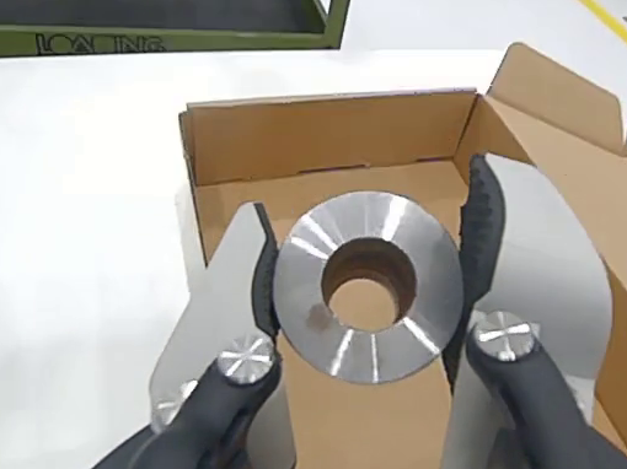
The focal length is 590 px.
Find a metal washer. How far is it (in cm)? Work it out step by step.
Pixel: (346, 221)
Edges: (368, 192), (368, 383)
Size in pixels = 383 - 192 = 191 px
True size: about 3.7 cm
Distance = focal length * true size / size in pixels = 590 * 3.7 / 191 = 11.4 cm
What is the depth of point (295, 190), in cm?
42.4
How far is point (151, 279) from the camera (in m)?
0.354
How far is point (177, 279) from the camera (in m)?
0.358
